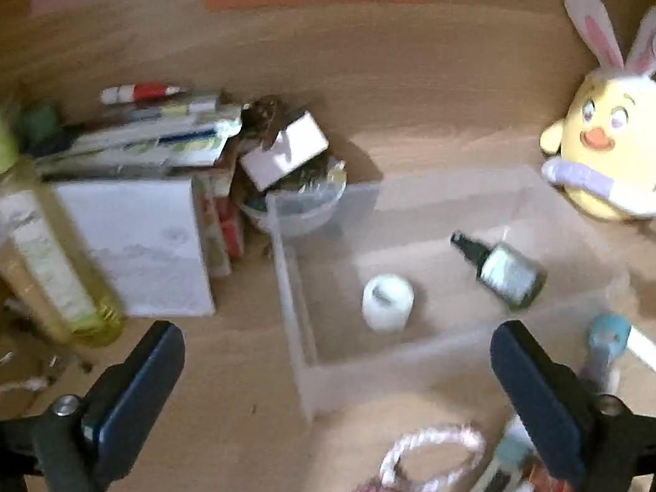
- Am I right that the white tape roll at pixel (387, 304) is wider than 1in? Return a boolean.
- True
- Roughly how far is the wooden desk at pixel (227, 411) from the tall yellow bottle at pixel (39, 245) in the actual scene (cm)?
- 17.7cm.
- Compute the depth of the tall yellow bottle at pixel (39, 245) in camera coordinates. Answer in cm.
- 20.3cm.
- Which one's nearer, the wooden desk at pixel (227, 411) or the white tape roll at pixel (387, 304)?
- The wooden desk.
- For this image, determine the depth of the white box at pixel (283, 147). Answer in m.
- 0.322m.
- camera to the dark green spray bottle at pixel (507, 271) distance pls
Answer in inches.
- 11.5in.
